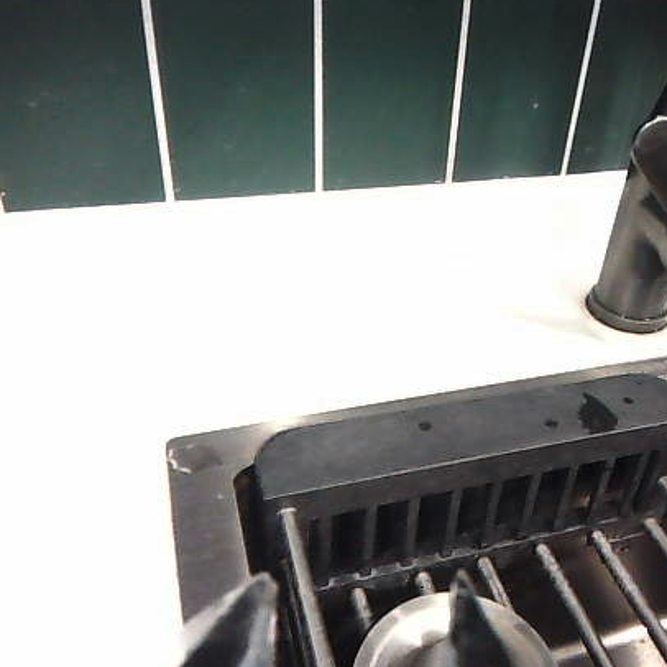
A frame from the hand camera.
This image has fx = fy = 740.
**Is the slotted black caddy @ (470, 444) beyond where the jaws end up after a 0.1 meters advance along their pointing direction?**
Yes.

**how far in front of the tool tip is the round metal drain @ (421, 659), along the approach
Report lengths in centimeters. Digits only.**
13.3

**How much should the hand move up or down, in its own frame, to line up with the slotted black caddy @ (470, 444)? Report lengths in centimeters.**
13.4 down

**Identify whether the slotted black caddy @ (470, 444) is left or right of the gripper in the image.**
right

